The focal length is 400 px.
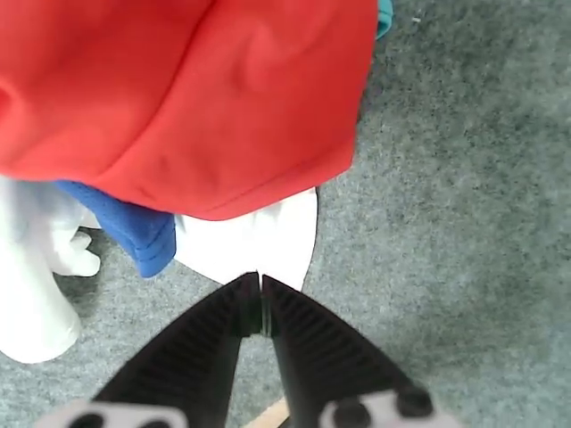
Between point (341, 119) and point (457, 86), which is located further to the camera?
point (457, 86)

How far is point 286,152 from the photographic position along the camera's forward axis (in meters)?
0.148

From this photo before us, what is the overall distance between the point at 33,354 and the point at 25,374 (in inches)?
2.54

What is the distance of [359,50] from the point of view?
0.148 meters

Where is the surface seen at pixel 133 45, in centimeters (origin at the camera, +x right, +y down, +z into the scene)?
(-3.3, -3.7, 8.9)

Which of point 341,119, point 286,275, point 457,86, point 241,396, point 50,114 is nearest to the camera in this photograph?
point 50,114

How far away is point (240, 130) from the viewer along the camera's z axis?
127mm

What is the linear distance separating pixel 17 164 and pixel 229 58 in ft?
0.197

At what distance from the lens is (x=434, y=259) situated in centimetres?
21.1

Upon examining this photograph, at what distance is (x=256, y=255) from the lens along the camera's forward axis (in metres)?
0.190

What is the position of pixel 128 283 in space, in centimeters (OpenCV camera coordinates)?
(-8.3, 3.7, 21.5)

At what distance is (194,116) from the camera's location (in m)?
0.109

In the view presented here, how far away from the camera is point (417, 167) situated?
193 mm

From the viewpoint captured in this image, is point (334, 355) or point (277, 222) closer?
point (334, 355)

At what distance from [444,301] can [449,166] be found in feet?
0.251

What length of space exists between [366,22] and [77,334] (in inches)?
7.78

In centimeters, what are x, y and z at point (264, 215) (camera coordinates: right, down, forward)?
(-0.9, 0.0, 17.0)

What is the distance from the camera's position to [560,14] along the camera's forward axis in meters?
0.169

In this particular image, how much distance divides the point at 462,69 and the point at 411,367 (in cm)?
16.4

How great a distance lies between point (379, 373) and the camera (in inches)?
3.43

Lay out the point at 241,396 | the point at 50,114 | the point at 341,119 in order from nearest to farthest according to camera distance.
the point at 50,114
the point at 341,119
the point at 241,396

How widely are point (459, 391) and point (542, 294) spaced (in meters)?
0.075

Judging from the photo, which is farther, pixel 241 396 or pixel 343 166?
pixel 241 396
